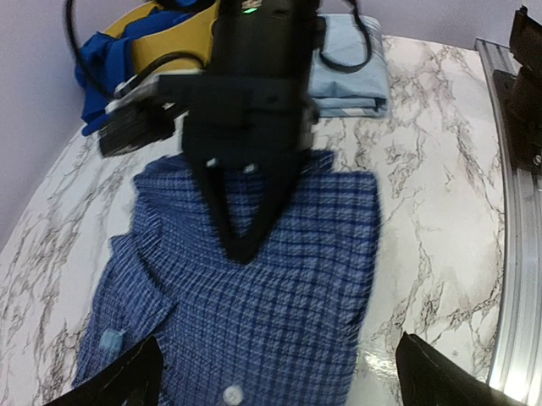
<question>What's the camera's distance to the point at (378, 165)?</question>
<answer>I'd estimate 28cm.</answer>
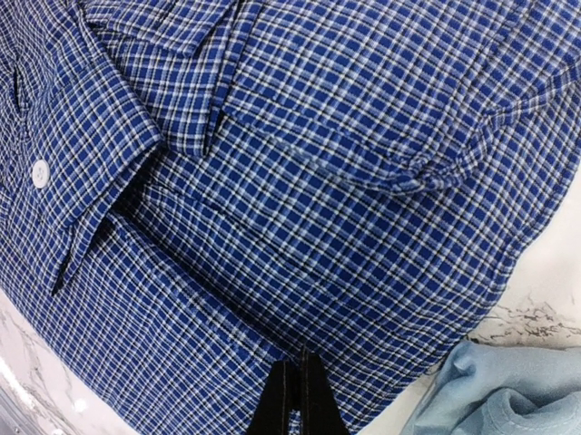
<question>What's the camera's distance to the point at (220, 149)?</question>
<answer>I'd estimate 11cm.</answer>
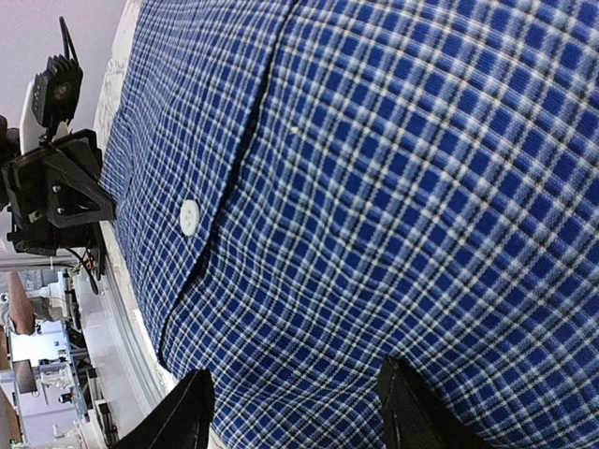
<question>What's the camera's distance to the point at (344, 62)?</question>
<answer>I'd estimate 8cm.</answer>
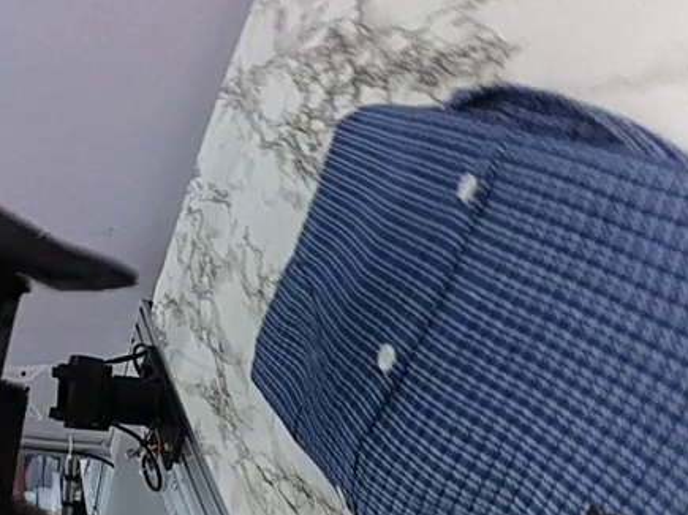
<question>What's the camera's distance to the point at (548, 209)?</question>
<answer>I'd estimate 21cm.</answer>
